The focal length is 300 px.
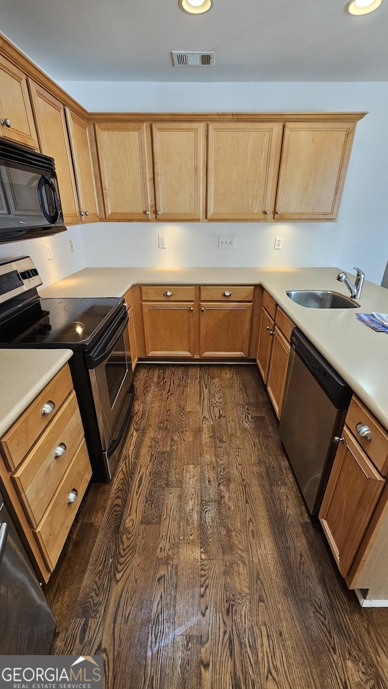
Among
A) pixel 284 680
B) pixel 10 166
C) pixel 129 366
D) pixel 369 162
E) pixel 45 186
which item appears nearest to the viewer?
pixel 284 680

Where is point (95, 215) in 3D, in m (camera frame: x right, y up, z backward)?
(-0.83, 1.08, -2.54)

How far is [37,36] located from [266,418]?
284 cm

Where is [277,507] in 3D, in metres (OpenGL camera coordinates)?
(0.44, -0.87, -1.61)

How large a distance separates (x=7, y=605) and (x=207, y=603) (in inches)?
31.1

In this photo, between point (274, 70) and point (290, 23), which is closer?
point (290, 23)

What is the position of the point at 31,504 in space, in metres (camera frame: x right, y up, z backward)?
(-0.56, -0.55, -1.05)

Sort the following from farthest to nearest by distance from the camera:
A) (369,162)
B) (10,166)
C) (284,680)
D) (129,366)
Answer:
1. (369,162)
2. (129,366)
3. (10,166)
4. (284,680)

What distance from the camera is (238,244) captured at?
9.57 ft

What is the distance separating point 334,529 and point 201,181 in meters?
2.49

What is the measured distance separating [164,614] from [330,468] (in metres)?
0.89

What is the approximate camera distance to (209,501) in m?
1.66

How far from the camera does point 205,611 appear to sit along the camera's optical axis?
121cm

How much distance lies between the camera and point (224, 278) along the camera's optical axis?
261cm

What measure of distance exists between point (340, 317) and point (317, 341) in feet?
1.22

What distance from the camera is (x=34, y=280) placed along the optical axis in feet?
6.07

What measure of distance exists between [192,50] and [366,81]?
58.9 inches

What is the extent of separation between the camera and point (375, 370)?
1.15 meters

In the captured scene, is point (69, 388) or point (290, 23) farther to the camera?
point (290, 23)

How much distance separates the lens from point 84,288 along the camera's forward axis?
7.55 feet

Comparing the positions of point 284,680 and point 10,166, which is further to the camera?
point 10,166

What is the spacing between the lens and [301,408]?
5.20 ft

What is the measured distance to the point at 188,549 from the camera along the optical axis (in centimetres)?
143
